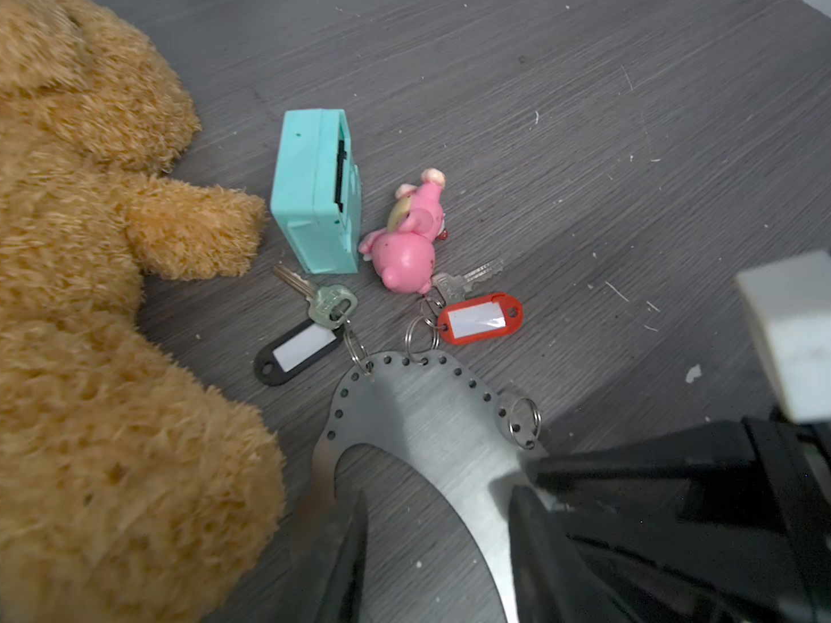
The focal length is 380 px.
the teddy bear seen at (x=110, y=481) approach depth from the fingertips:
0.7 cm
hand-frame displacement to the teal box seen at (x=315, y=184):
5.2 cm to the left, 5.2 cm up, 11.5 cm forward
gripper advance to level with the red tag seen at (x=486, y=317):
12.1 cm
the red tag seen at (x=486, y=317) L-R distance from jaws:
3.1 cm to the right
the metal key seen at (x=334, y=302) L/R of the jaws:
Left
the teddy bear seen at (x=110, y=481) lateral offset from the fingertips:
8.2 cm to the left
